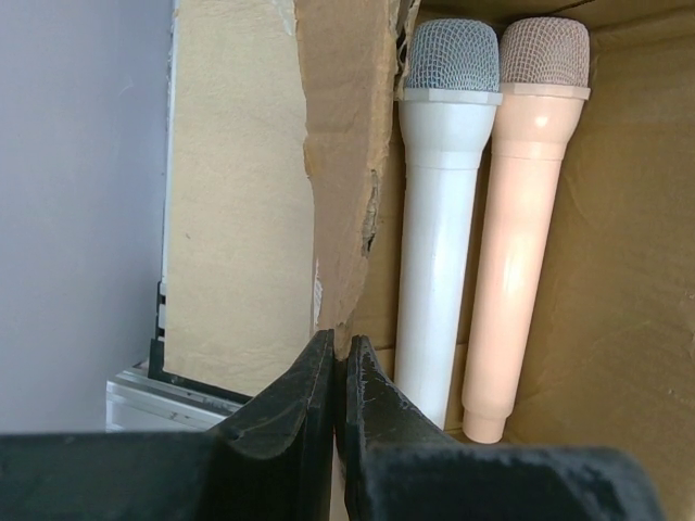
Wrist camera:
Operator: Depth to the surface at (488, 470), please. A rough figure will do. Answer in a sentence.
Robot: I'd estimate 0.03 metres.
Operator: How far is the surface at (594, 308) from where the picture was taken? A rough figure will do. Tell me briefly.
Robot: Close to 0.23 metres.
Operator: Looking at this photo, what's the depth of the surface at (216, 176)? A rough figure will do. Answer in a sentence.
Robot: It's 0.33 metres away.
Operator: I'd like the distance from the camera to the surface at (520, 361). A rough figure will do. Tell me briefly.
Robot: Close to 0.26 metres.
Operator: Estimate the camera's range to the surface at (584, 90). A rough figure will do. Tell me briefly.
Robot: Maybe 0.21 metres.
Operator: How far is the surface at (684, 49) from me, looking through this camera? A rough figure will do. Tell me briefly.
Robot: Estimated at 0.18 metres.
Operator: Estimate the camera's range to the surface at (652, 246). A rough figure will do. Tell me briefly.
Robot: 0.20 metres.
